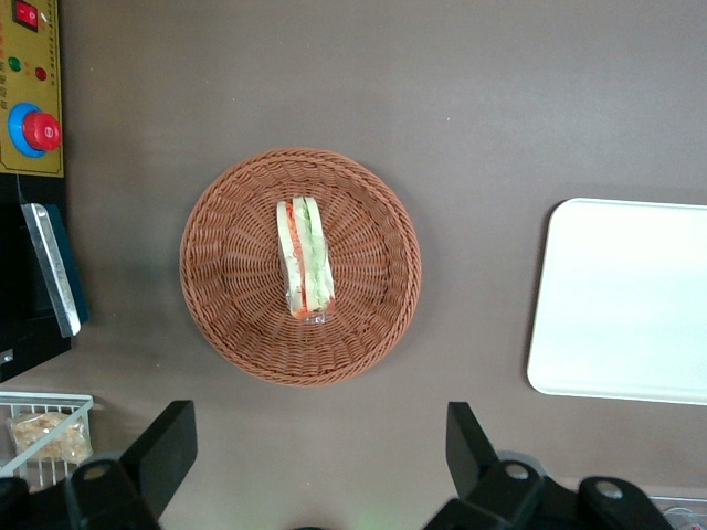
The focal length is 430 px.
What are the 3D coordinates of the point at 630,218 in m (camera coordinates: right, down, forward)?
(0.346, -0.067, 0.538)

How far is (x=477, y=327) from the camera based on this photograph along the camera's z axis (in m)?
0.57

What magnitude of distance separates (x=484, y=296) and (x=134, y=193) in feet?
1.57

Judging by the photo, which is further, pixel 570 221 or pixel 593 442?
pixel 593 442

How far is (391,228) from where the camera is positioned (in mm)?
512

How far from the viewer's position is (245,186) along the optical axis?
1.701ft

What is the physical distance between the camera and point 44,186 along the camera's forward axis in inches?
19.78

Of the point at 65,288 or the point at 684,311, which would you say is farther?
the point at 684,311

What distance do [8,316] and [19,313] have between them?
0.01m

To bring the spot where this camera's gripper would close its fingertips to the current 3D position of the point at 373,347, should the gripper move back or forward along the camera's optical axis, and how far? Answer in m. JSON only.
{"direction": "forward", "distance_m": 0.379}

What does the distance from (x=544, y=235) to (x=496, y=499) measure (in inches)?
20.07

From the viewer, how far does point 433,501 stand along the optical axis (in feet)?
2.06

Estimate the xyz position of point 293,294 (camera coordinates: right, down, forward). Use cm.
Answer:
(-7.2, 2.7, 49.1)

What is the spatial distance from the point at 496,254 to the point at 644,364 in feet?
0.84

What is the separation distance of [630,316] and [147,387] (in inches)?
26.40

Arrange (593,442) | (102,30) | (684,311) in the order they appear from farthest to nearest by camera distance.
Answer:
(593,442) > (684,311) > (102,30)

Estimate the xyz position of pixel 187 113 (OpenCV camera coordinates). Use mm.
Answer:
(-212, -198, 535)

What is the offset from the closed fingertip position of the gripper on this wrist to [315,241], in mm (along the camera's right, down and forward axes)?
(-35, -86, 329)

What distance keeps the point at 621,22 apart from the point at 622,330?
0.38 meters

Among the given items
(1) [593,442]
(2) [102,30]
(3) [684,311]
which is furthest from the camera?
(1) [593,442]

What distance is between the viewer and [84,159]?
21.64 inches

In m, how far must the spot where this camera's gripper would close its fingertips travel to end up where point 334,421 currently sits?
0.47

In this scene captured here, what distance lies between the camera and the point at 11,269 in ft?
1.52

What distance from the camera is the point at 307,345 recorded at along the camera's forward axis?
569mm

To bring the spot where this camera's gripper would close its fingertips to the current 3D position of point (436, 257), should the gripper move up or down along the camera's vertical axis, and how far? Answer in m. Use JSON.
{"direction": "up", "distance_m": 0.069}

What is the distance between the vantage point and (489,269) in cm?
55.9
